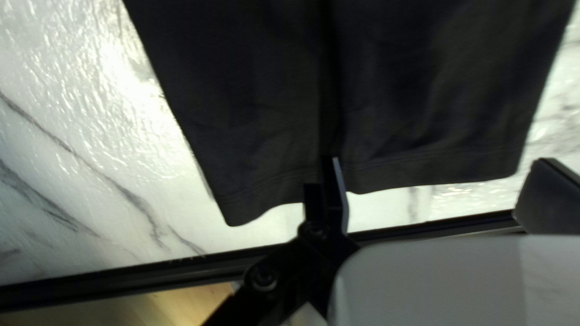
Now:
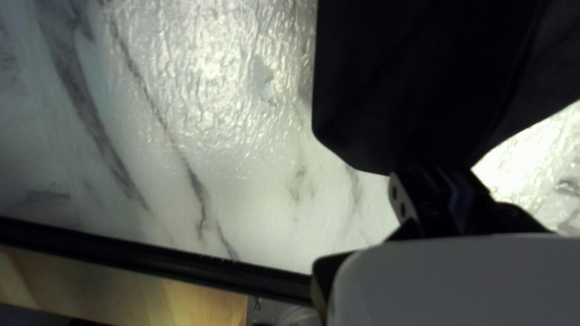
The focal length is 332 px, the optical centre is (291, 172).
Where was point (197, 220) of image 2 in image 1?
[149, 230]
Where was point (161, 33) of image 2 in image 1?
[24, 65]
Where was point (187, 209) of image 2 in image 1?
[135, 223]
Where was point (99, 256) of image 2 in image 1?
[74, 294]
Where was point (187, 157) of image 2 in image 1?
[110, 175]
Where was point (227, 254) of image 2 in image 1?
[193, 252]
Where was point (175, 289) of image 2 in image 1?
[163, 299]
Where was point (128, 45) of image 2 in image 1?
out of view
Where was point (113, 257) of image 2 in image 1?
[87, 290]
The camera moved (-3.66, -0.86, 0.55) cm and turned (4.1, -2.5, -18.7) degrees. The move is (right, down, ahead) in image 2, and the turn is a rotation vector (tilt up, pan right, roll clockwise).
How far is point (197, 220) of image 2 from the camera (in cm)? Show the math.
Match in image 1: (149, 230)
Lens distortion: small
Without the rotation = (149, 230) rotated by (-4.1, 2.5, 18.7) degrees = (150, 207)
Disparity in x = 150 - 197 = -47 px
Pixels from centre = 150 - 291 = -141 px
Depth = (focal length * move right - pixels from centre * move ahead) / disparity = (332 * (-3.66) - (-141) * 0.55) / (-47) = (-1215.12 - (-77.55)) / (-47) = -1137.57 / (-47) = 24.2 cm
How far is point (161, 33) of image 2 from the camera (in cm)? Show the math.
Match in image 1: (24, 65)
Lens distortion: small
Without the rotation = (24, 65) rotated by (-4.1, 2.5, 18.7) degrees = (95, 21)
Disparity in x = 95 - 161 = -66 px
Pixels from centre = 95 - 291 = -196 px
Depth = (focal length * move right - pixels from centre * move ahead) / disparity = (332 * (-3.66) - (-196) * 0.55) / (-66) = (-1215.12 - (-107.8)) / (-66) = -1107.32 / (-66) = 16.8 cm
